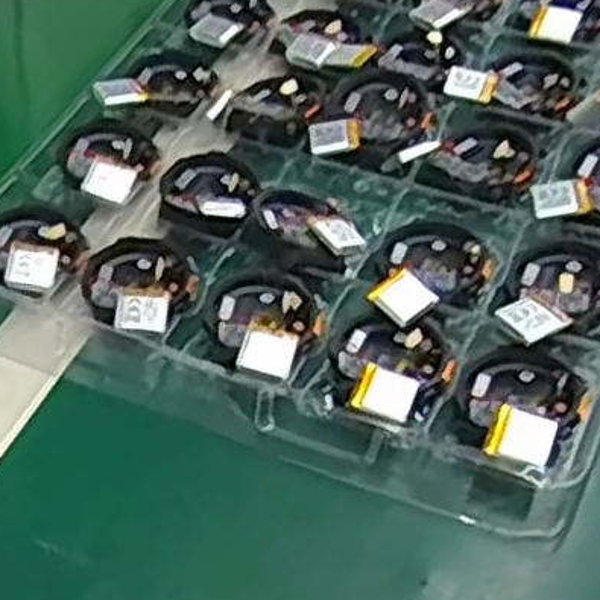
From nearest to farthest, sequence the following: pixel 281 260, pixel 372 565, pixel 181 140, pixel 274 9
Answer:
pixel 372 565, pixel 281 260, pixel 181 140, pixel 274 9

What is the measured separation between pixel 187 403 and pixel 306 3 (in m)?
0.291

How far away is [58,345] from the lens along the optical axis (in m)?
0.456

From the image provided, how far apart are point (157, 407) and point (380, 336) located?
101mm

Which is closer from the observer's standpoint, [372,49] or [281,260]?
[281,260]

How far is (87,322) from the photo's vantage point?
0.457 meters

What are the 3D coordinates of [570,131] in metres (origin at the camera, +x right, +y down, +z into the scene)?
(0.130, -0.080, 0.543)

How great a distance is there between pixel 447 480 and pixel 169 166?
0.693 feet

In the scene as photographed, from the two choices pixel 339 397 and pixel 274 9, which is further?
pixel 274 9

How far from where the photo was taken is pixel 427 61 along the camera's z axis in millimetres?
591

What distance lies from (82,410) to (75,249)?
90 millimetres

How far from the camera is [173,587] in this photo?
1.237 feet

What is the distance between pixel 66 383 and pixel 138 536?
0.285ft

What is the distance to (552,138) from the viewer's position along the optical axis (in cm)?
54.5

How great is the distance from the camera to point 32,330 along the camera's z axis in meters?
0.462

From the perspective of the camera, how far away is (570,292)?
0.464 metres

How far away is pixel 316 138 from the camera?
0.537 metres

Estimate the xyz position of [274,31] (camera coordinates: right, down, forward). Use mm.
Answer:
(-15, -146, 607)

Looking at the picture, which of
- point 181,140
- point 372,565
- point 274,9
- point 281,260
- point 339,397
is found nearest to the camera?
point 372,565

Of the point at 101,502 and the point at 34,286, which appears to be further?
the point at 34,286

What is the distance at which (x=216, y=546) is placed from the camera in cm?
38.6

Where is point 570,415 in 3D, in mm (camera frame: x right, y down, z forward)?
(105, 45, 420)

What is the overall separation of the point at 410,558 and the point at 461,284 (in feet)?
0.436
